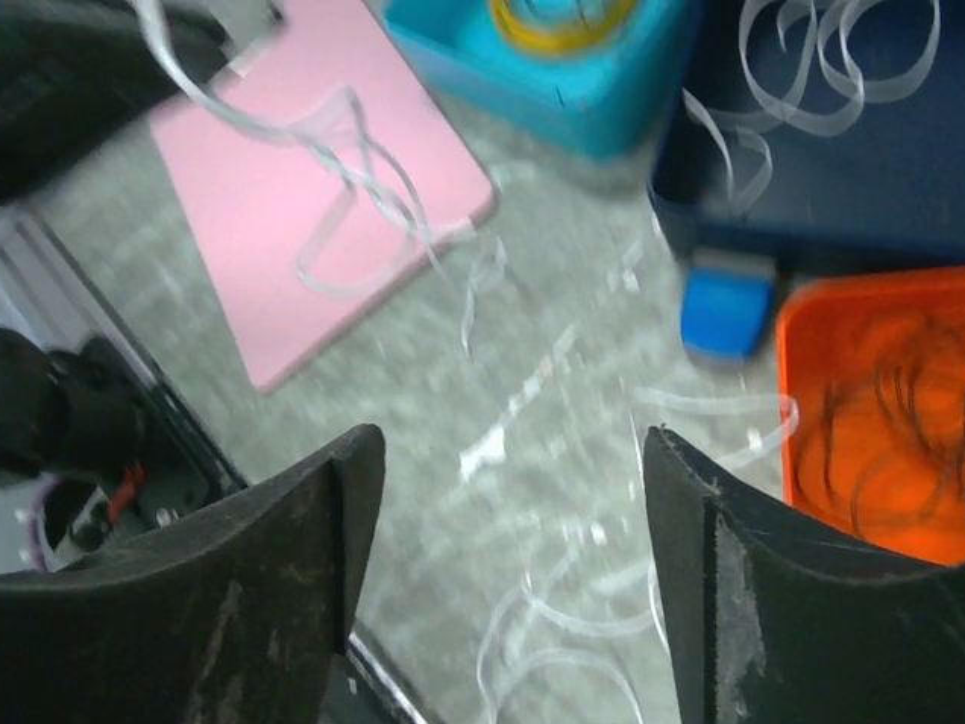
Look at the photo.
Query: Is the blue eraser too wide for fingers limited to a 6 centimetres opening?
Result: no
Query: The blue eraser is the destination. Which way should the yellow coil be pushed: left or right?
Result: right
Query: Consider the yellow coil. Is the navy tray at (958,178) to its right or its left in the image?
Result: right
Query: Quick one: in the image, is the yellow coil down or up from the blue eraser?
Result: up
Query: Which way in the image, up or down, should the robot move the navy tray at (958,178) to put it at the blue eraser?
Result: down
